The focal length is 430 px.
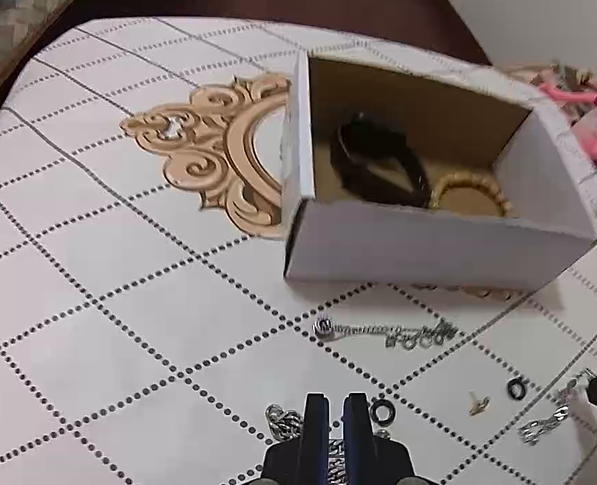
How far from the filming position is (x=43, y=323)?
0.629 feet

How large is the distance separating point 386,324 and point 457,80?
0.969ft

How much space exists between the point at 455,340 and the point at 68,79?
354 millimetres

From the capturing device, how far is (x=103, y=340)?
0.194 m

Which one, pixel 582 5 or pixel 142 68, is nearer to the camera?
pixel 142 68

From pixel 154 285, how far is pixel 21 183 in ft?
0.422

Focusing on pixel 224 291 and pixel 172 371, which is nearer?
pixel 172 371

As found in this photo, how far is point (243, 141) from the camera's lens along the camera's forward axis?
0.936ft

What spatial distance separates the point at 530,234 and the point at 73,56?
385 millimetres

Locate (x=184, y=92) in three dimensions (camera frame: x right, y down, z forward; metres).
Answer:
(-0.089, -0.118, 0.308)

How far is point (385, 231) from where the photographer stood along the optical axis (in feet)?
0.635

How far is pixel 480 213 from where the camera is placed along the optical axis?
0.286 meters

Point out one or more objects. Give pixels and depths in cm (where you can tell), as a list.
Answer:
- open white cardboard box (426, 240): 20.2 cm
- heavy silver curb chain (285, 421)
- gold bracelet (468, 192)
- gold ornament (226, 157): 27.5 cm
- black bracelet (378, 161)
- gold earring (478, 403): 20.8 cm

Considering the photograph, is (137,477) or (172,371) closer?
(137,477)

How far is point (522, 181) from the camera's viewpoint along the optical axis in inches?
11.02

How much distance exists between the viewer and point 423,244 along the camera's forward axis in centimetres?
20.4

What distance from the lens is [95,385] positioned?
181 millimetres

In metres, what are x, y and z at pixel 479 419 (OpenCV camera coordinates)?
(0.099, 0.095, 0.203)
